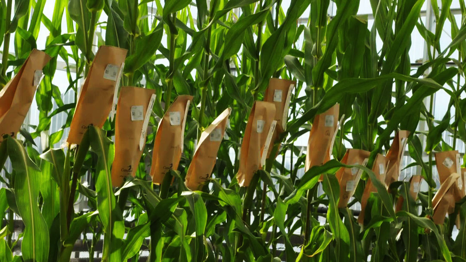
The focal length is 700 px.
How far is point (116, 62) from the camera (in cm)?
237.0
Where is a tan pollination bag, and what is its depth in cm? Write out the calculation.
Location: (131, 131)
Edge pixels: (120, 186), (139, 87)
Size in the image = √((139 - 120)² + (186 - 87)²) = 101 px
True size ≈ 35.5 cm
Distance from the camera = focal length × true size / size in the image = 700 × 35.5 / 101 = 246.0 cm
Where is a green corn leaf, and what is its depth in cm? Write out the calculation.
Location: (352, 89)
Edge pixels: (286, 127), (434, 81)
Size in the image = √((434 - 286)² + (127 - 81)²) = 155 px
True size ≈ 59.6 cm
Distance from the camera = focal length × true size / size in the image = 700 × 59.6 / 155 = 269.2 cm
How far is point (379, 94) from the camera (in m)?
3.048
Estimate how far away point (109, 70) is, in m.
2.358
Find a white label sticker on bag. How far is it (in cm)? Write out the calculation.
Location: (116, 92)
Edge pixels: (111, 120), (122, 63)
Size in the image = √((122 - 111)² + (120 - 63)²) = 58 px
True size ≈ 20.0 cm
Distance from the camera = focal length × true size / size in the image = 700 × 20.0 / 58 = 241.4 cm
